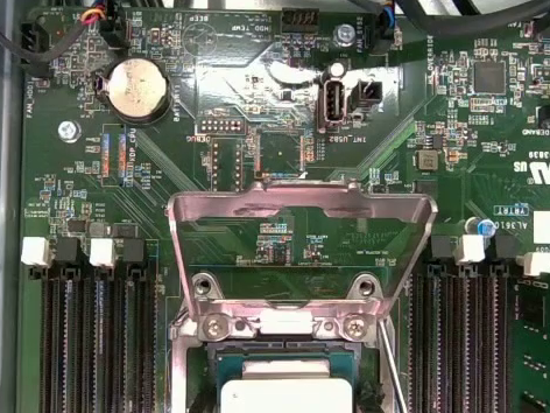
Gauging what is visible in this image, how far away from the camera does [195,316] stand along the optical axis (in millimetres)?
152

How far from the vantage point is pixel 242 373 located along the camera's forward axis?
0.490 ft

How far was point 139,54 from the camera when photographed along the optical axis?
0.526ft

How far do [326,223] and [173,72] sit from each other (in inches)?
2.95

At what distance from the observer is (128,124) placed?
15.9cm

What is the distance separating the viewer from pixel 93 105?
0.520 ft

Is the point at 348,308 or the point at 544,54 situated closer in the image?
the point at 348,308

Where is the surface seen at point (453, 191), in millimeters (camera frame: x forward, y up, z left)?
(164, 5, -63)

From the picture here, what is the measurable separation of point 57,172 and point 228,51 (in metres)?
0.07

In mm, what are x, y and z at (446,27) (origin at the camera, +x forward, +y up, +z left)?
(155, 59, -57)

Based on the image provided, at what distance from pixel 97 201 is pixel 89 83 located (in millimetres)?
41

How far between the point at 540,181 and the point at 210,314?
125mm

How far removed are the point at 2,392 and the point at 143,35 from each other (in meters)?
0.13

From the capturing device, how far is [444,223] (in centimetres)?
16.4

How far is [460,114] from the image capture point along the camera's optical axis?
166 mm

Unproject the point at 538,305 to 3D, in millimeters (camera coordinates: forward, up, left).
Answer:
(144, -31, -82)

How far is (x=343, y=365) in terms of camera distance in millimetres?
152

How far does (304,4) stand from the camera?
178 millimetres

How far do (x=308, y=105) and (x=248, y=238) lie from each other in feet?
0.17
